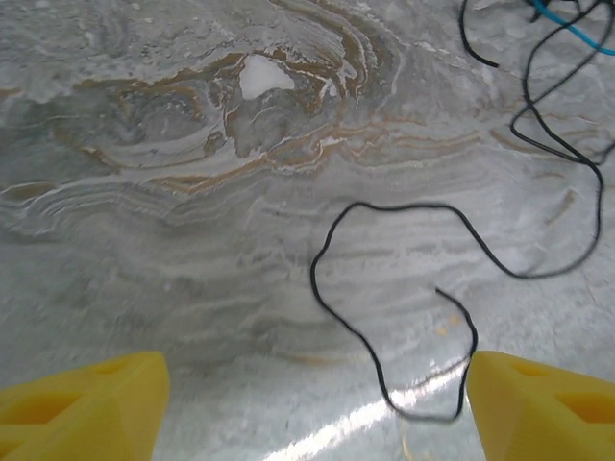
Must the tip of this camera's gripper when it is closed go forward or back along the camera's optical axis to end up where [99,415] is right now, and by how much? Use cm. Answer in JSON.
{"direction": "back", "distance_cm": 2.6}

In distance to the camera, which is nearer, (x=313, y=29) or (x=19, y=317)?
(x=19, y=317)

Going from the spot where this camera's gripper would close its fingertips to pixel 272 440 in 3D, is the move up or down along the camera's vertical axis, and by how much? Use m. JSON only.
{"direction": "down", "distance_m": 0.042}

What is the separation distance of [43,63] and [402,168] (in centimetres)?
14.1

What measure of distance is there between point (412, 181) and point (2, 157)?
15.3 centimetres

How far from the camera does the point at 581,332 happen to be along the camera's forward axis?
17.2cm

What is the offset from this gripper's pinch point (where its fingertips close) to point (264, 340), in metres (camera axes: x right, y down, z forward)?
(-0.019, 0.006, 0.048)

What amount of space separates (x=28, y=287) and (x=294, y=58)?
130 millimetres

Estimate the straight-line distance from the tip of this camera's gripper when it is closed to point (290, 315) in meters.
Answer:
0.052

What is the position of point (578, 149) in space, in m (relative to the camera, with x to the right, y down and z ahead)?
(0.130, -0.040, 0.182)

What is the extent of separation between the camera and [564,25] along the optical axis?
0.187 metres

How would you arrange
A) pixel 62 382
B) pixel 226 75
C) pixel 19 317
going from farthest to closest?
pixel 226 75 → pixel 19 317 → pixel 62 382

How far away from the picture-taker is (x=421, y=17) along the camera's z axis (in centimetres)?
16.9

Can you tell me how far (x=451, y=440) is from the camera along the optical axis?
0.153 meters

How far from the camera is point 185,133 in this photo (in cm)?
14.2

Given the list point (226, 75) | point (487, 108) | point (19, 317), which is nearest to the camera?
point (19, 317)

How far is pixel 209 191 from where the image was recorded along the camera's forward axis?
142mm

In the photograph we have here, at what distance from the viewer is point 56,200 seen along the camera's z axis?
13.0 centimetres

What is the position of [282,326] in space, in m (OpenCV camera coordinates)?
(-0.011, 0.036, 0.143)

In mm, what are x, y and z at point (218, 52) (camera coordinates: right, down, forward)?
(-37, -70, 148)

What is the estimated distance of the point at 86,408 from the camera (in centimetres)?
6.5

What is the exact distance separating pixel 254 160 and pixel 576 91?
0.164 metres

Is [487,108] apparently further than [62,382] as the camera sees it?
Yes

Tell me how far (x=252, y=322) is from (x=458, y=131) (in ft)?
0.398

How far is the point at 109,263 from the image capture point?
0.433 feet

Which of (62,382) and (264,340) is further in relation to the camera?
(264,340)

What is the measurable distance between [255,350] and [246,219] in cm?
4.9
